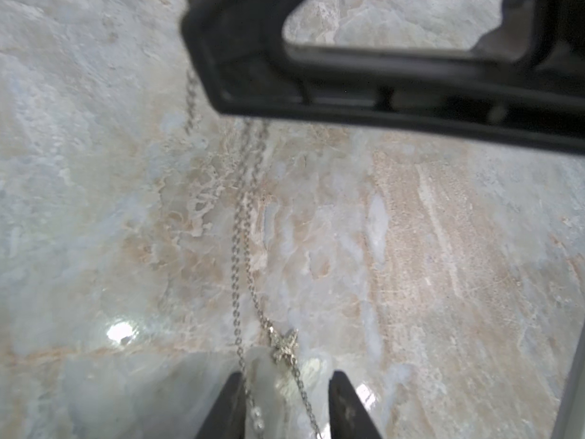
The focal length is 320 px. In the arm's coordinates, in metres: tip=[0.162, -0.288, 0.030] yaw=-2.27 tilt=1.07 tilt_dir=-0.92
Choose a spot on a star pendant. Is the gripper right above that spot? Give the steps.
Star pendant: at (283, 344)
Going straight down, the gripper lands at: (267, 387)
Gap right in the image ≈ 0.007 m
Gap up in the image ≈ 0.014 m
Image right, in the arm's axes = (cos(yaw), sin(yaw)) = (cos(-2.27), sin(-2.27)) = (-0.644, -0.765)
Image up, in the arm's axes = (-sin(yaw), cos(yaw)) = (0.765, -0.644)
Move = gap right × image right + gap up × image up = 0.007 × (-0.644, -0.765) + 0.014 × (0.765, -0.644) = (0.006, -0.014) m
Goal = tip + move = (0.162, -0.288) + (0.006, -0.014) = (0.168, -0.302) m
Length of the move = √(0.006² + (-0.014)²) = 0.015 m
Lined up (within 0.02 m)? 0.015 < 0.02, so yes
